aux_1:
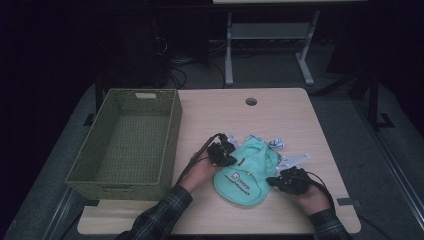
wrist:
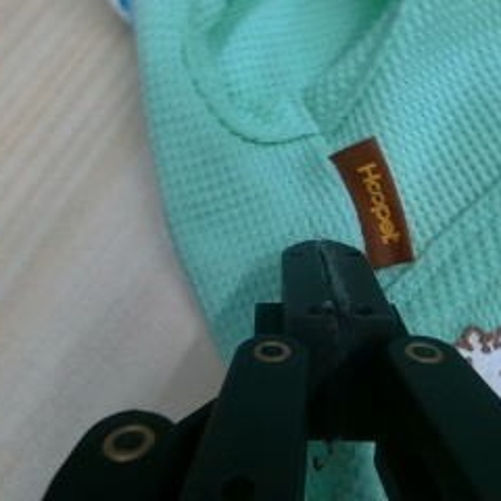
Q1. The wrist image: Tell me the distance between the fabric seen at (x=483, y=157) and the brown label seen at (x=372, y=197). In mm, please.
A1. 26

